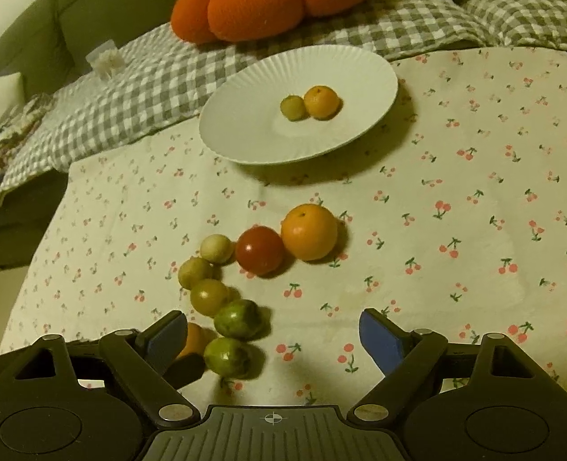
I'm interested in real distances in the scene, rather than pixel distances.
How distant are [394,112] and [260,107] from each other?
14.9cm

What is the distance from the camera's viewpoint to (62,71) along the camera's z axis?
879 millimetres

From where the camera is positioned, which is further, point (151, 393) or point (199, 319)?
point (199, 319)

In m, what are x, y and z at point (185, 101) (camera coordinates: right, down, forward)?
(-0.134, -0.178, 0.424)

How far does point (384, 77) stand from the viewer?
29.4 cm

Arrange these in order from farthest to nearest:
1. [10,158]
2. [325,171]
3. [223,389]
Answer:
[10,158] → [325,171] → [223,389]

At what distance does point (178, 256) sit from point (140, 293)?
0.050 metres

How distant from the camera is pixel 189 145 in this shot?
0.397 metres

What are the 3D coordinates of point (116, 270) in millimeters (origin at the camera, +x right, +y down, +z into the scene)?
(-173, 41, 315)

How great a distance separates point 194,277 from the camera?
245mm

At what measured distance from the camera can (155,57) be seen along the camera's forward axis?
1.645 feet

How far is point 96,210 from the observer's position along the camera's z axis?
0.398 m

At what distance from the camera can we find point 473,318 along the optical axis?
0.173 meters

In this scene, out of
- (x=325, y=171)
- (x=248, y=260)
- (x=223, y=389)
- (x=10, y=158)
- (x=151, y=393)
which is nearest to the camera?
(x=151, y=393)

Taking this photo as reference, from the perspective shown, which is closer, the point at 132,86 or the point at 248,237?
the point at 248,237

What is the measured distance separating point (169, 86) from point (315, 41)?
0.215 m

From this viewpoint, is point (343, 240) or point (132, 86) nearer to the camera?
point (343, 240)

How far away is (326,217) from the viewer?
8.97 inches

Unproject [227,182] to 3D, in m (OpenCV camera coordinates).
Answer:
(-0.055, -0.047, 0.323)

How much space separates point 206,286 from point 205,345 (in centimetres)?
4.3

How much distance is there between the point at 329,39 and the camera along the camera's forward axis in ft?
1.211

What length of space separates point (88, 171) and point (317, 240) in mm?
435

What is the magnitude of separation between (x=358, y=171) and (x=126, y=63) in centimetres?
63.5
